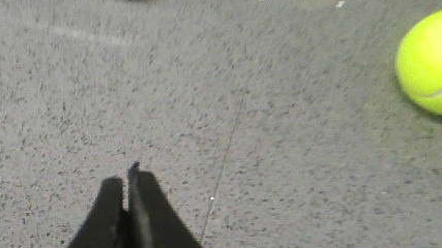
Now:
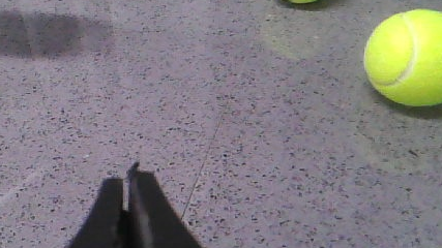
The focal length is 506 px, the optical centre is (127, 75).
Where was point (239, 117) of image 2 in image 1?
[255, 119]
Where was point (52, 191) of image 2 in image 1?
[60, 217]
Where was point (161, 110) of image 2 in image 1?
[172, 108]
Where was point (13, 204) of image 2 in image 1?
[21, 232]
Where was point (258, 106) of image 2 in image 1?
[275, 105]
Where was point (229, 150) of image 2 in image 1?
[245, 165]
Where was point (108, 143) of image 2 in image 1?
[115, 153]
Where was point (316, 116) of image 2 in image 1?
[337, 120]
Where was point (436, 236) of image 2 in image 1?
out of view
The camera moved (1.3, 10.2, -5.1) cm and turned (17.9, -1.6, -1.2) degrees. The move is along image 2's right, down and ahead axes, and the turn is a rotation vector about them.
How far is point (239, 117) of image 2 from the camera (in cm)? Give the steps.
Same point in image 1: (255, 119)
Lens distortion: small
Without the rotation = (255, 119) rotated by (-17.9, 1.6, 1.2) degrees = (279, 293)
Shift in y = 293 - 117 = 176 px
Pixels from centre = 293 - 75 = 218 px
Depth = (focal length × move down - pixels from centre × move ahead) / shift = (506 × 10.2 - 218 × (-5.1)) / 176 = (5161.2 - (-1111.8)) / 176 = 6273 / 176 = 35.6 cm
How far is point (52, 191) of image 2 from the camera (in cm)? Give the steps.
Same point in image 1: (60, 217)
Lens distortion: small
Without the rotation = (60, 217) rotated by (-17.9, 1.6, 1.2) degrees = (60, 408)
Shift in y = 408 - 191 = 217 px
Pixels from centre = 408 - 75 = 333 px
Depth = (focal length × move down - pixels from centre × move ahead) / shift = (506 × 10.2 - 333 × (-5.1)) / 217 = (5161.2 - (-1698.3)) / 217 = 6859.5 / 217 = 31.6 cm
